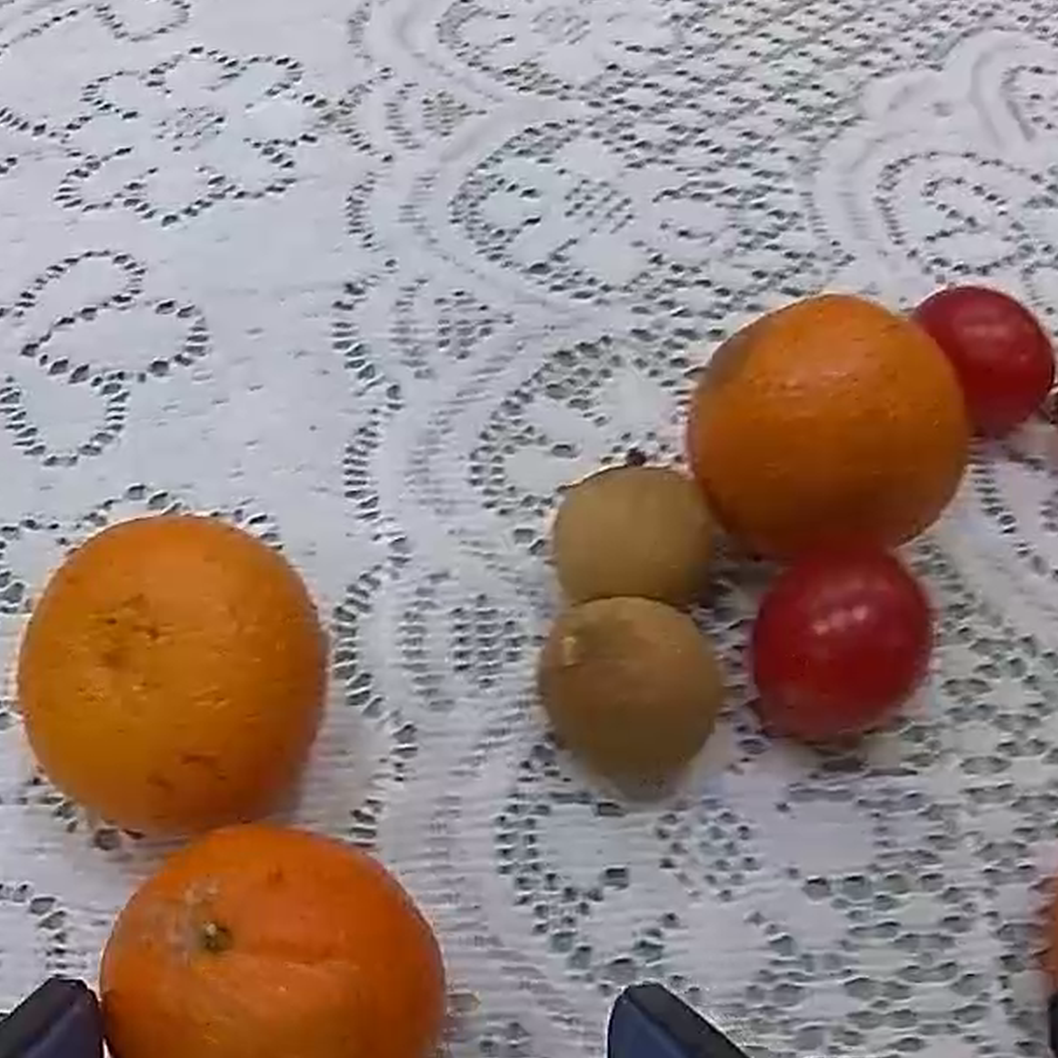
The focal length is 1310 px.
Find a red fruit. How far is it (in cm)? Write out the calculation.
Pixel: (838, 646)
Edges: (841, 550), (841, 737)
Size in pixels = 737 − 550 = 187 px
Physical size ≈ 2.9 cm
Distance = focal length × physical size ÷ size in pixels = 1310 × 2.9 ÷ 187 = 20.3 cm
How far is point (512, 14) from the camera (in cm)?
30.3
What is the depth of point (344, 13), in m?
0.305
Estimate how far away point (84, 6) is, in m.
0.311
